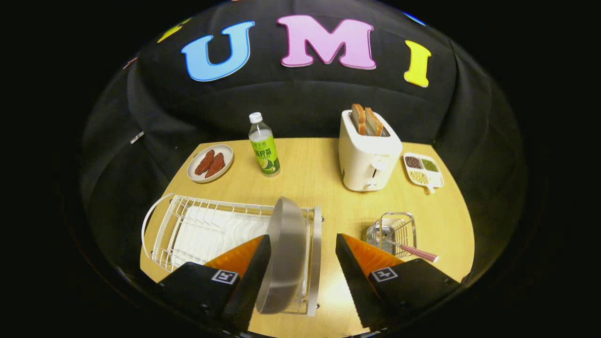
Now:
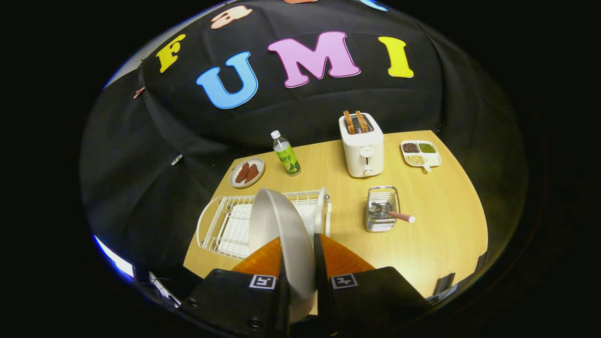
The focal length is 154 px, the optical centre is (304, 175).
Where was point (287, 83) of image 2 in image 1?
[285, 61]
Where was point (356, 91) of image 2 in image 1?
[362, 87]
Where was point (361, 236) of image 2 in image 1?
hidden
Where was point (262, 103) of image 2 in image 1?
[247, 80]
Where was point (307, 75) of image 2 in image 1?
[313, 56]
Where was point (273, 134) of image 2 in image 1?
[252, 116]
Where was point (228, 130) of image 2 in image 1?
[198, 108]
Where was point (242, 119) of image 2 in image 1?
[218, 95]
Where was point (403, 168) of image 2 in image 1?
[405, 185]
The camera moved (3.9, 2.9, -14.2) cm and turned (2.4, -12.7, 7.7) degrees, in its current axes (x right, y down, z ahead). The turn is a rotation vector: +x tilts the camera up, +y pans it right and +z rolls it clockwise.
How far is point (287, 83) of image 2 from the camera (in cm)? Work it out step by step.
Match in image 1: (285, 61)
Lens distortion: too large to triangulate
Estimated depth ≈ 54.4 cm
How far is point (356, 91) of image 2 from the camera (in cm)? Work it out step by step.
Match in image 1: (362, 87)
Lens distortion: too large to triangulate
Estimated depth ≈ 56.5 cm
